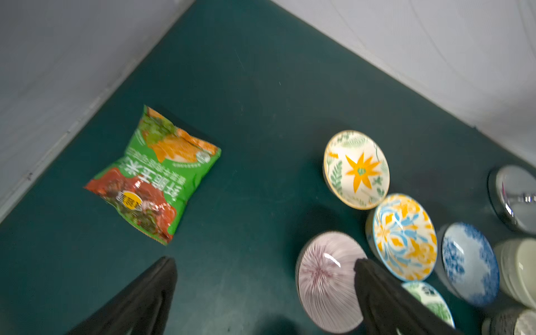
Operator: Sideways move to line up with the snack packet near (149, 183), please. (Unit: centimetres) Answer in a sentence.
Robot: To line the gripper up with the snack packet near (149, 183), it needs to move 15.1 centimeters left.
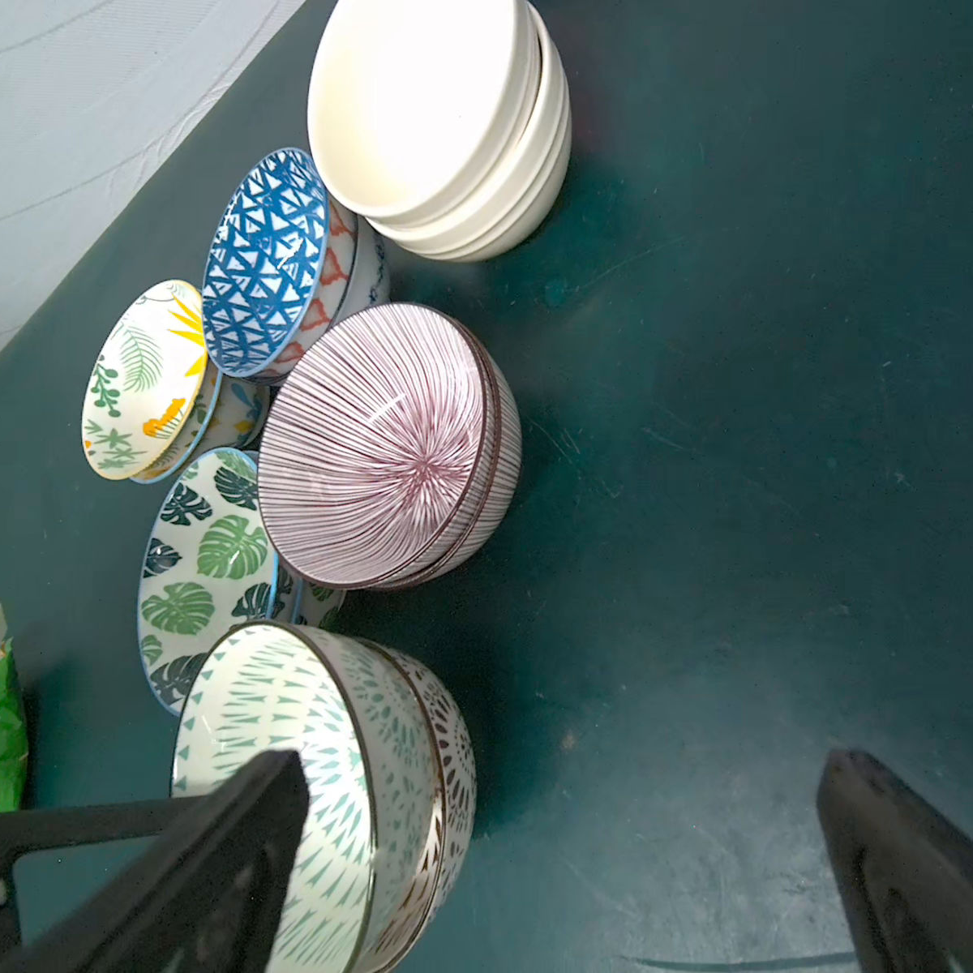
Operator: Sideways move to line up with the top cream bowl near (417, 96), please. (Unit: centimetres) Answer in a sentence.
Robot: To line the gripper up with the top cream bowl near (417, 96), it needs to move 6.4 centimeters left.
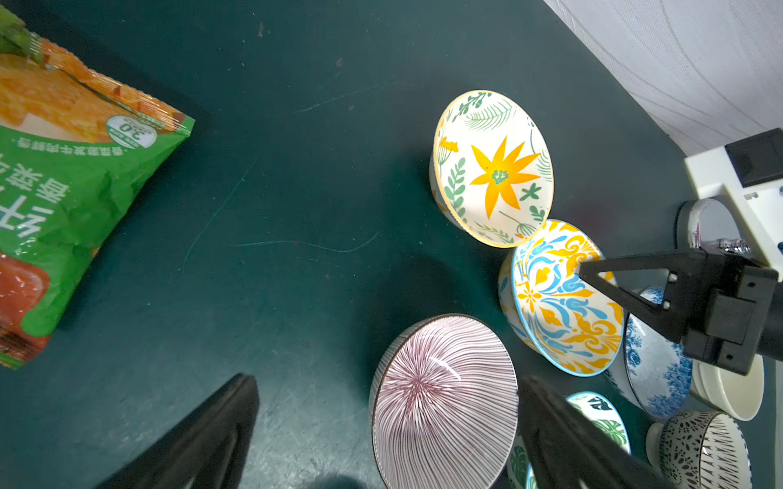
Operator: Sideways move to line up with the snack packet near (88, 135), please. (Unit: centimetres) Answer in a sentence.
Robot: To line the gripper up with the snack packet near (88, 135), it needs to move 15.3 centimeters left.
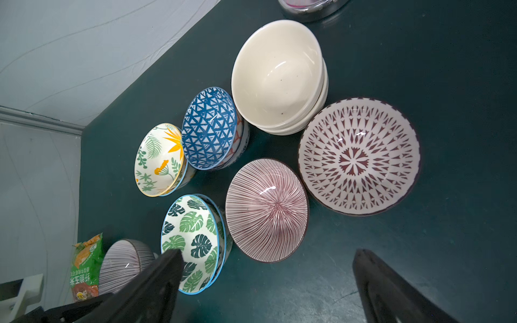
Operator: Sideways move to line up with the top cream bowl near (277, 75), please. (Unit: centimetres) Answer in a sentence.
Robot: To line the gripper up with the top cream bowl near (277, 75), it needs to move 2.1 centimeters right.
